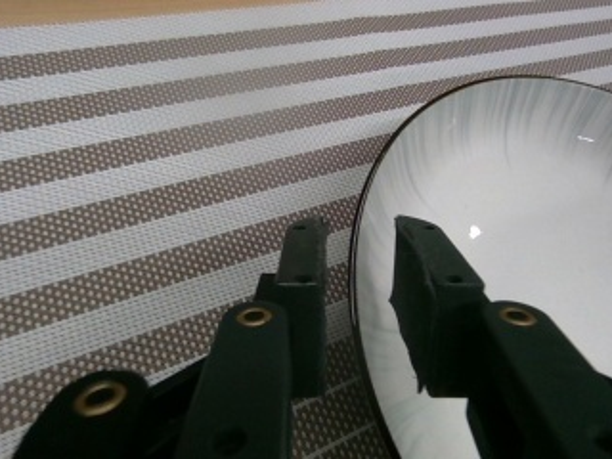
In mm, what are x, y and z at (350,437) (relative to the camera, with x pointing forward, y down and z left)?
(158, 80, -17)

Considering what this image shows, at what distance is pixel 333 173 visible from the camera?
0.694 ft

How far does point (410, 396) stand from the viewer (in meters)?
0.137

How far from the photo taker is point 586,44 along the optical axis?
1.214 ft

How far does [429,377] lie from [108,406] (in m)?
0.056

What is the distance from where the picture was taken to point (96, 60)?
190mm

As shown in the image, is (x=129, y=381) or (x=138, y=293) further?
(x=138, y=293)

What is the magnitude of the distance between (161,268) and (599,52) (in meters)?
0.426

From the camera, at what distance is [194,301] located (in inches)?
6.07

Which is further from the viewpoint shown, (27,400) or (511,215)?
(511,215)

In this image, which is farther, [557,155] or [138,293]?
[557,155]

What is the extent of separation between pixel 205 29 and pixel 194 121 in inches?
2.63

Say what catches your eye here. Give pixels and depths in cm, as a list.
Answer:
- bowl [565,209]: 24.0 cm

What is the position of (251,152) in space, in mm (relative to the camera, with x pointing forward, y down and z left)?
(198, -37, 26)

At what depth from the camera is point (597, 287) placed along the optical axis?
8.87 inches

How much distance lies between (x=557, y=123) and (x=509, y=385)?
0.229m

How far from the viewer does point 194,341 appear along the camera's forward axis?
147mm

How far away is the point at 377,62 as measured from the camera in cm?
27.4
